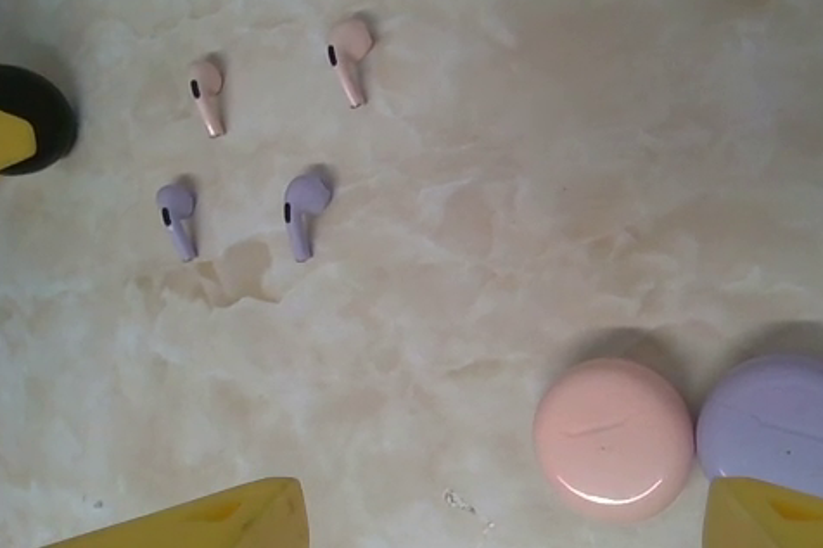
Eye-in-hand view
Sweeping across the picture rightward, which of the purple disc or the pale earbud at column 350, row 40 gets touched first?
Answer: the pale earbud
If things can only be pushed rightward in the camera's view, which of the purple disc or the pale earbud at column 350, row 40 should be pushed to widen the gap between them?
Answer: the purple disc
